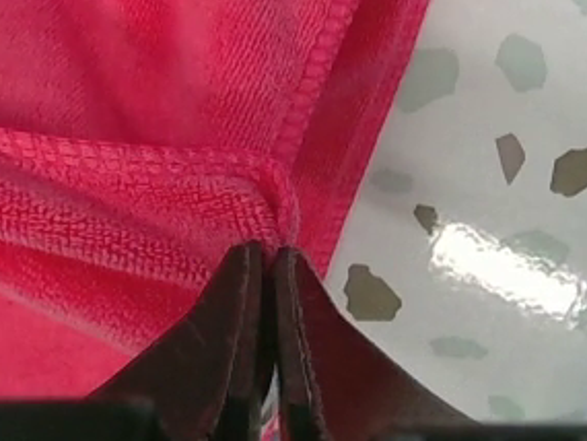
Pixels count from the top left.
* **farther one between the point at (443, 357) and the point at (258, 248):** The point at (443, 357)
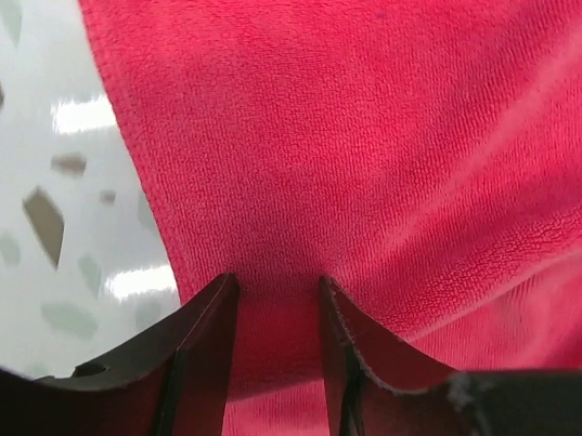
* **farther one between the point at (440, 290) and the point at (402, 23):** The point at (440, 290)
